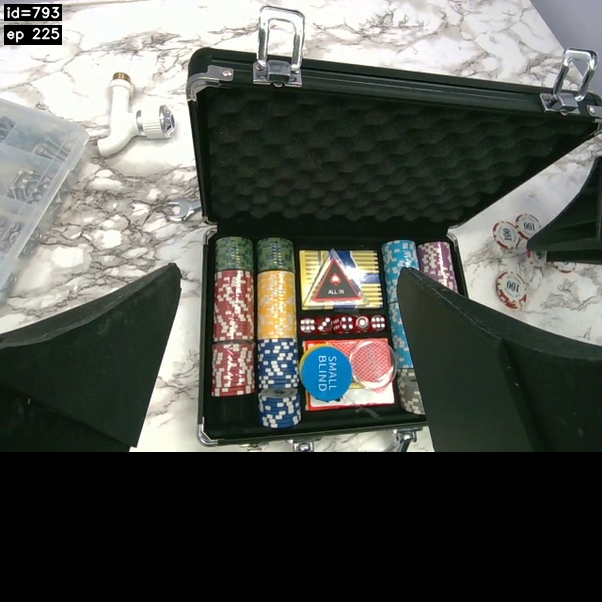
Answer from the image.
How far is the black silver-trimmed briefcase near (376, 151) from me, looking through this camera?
0.299 metres

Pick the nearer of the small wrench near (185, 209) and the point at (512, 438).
the point at (512, 438)

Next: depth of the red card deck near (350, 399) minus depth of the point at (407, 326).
0.226 metres

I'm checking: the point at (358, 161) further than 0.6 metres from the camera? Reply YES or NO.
NO

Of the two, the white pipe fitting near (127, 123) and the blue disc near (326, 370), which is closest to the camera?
the blue disc

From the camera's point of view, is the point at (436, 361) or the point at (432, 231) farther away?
the point at (432, 231)

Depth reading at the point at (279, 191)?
0.351 metres

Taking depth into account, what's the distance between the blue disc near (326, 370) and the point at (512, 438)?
0.302 metres

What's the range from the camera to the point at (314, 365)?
0.359 metres

